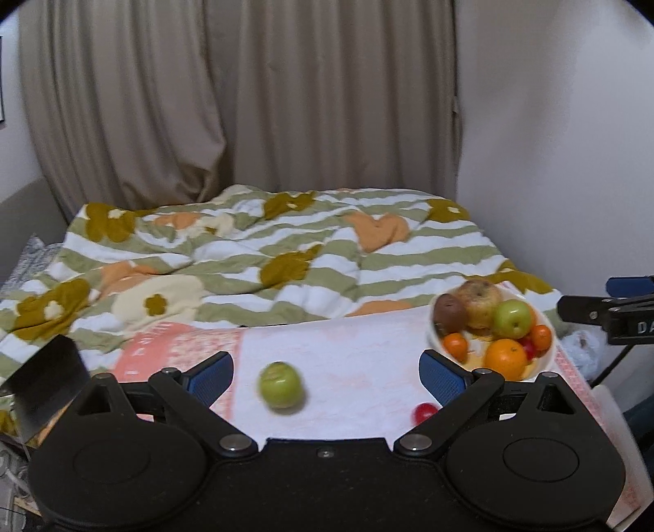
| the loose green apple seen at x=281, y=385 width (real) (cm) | 5.0 |
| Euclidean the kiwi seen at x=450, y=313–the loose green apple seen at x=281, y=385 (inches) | 8.7 |
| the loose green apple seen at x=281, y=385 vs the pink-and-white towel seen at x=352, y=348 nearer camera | loose green apple |
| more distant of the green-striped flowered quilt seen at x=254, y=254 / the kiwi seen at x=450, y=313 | green-striped flowered quilt |
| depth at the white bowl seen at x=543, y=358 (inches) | 13.0 |
